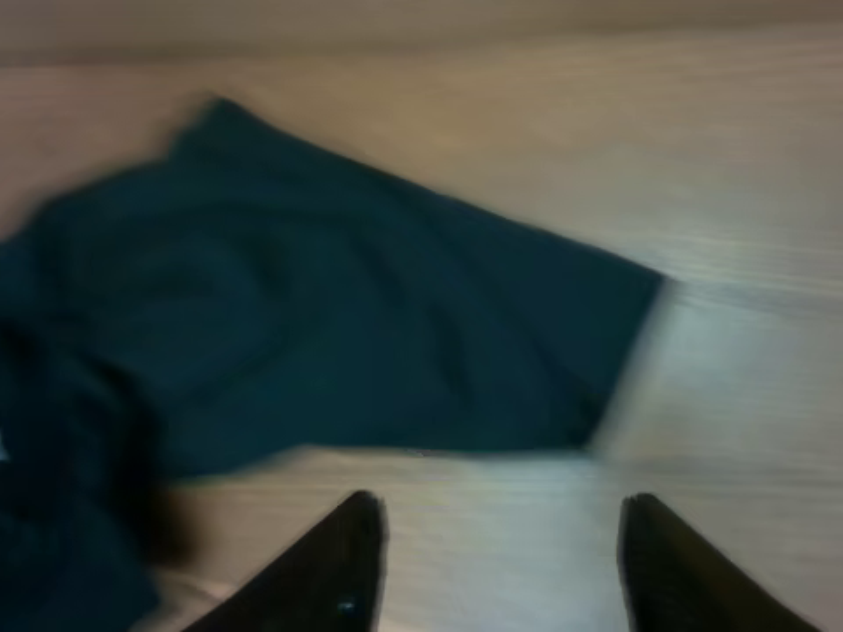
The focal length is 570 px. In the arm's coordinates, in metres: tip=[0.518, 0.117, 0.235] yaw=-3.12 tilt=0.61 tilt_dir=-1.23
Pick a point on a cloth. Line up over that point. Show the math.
Cloth: at (253, 301)
Spot straight below the gripper: (592, 436)
Error right in the picture ≈ -0.226 m
Error up in the picture ≈ 0.086 m
Picture right, in the arm's axes = (cos(yaw), sin(yaw)) = (cos(-3.12), sin(-3.12)) = (-1.000, -0.022)
Picture up, in the arm's axes = (-sin(yaw), cos(yaw)) = (0.022, -1.000)
Move = error right × picture right + error up × picture up = -0.226 × (-1.000, -0.022) + 0.086 × (0.022, -1.000) = (0.228, -0.081) m
Goal = tip + move = (0.518, 0.117) + (0.228, -0.081) = (0.746, 0.036) m
Distance to move = √(0.228² + (-0.081)²) = 0.242 m
Lined up before moving (within 0.02 m)? 0.242 ≥ 0.02, so no
